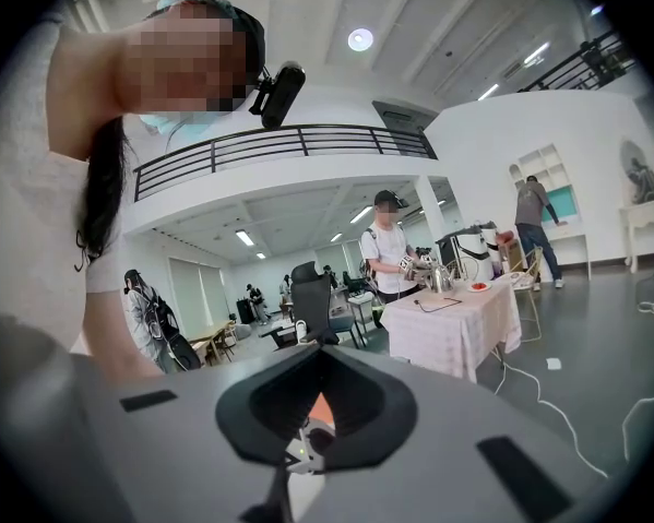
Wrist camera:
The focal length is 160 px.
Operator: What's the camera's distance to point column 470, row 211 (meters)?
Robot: It's roughly 2.451 meters from the lens.
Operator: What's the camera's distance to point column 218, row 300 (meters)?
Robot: It's roughly 4.586 meters from the lens.
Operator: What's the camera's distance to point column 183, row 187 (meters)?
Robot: It's roughly 1.808 meters from the lens.
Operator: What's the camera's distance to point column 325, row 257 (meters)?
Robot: It's roughly 5.135 meters from the lens.
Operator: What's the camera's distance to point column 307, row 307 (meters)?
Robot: It's roughly 1.434 meters from the lens.
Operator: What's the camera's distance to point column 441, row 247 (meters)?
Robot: It's roughly 2.194 meters from the lens.
